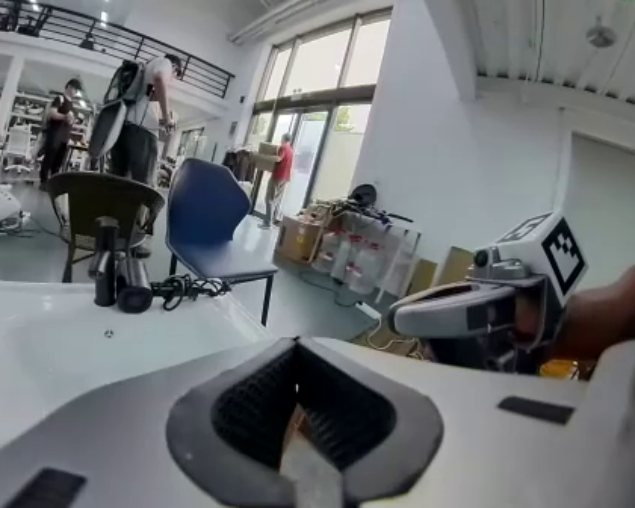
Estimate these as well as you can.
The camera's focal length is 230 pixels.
**Question:** Which of these two is further from the camera: the hair dryer seen at x=133, y=286, the spot at pixel x=250, y=124? Use a full sentence.
**Answer:** Seen from the camera, of the hair dryer seen at x=133, y=286 and the spot at pixel x=250, y=124 the further one is the spot at pixel x=250, y=124.

**Question:** Which of these two is further from the camera: the spot at pixel x=384, y=135, the spot at pixel x=198, y=38? Use a full sentence.
**Answer:** Seen from the camera, of the spot at pixel x=384, y=135 and the spot at pixel x=198, y=38 the further one is the spot at pixel x=198, y=38.

**Question:** Which of these two is further from the camera: the spot at pixel x=455, y=247, the spot at pixel x=304, y=328? Use a full sentence.
**Answer:** Seen from the camera, of the spot at pixel x=455, y=247 and the spot at pixel x=304, y=328 the further one is the spot at pixel x=455, y=247.

**Question:** For the log: distance between the spot at pixel x=455, y=247 and the hair dryer seen at x=133, y=286? Use a full sentence.
**Answer:** Going straight from the spot at pixel x=455, y=247 to the hair dryer seen at x=133, y=286 covers 2.57 m.

**Question:** Estimate the distance from the camera to the spot at pixel x=384, y=262. Tell me briefly.
**Answer:** The spot at pixel x=384, y=262 sits 2.27 m from the camera.

**Question:** I'd like the distance from the camera to the spot at pixel x=405, y=52. Use a full sentence.
**Answer:** Along the camera's viewing axis, the spot at pixel x=405, y=52 is 2.27 m out.

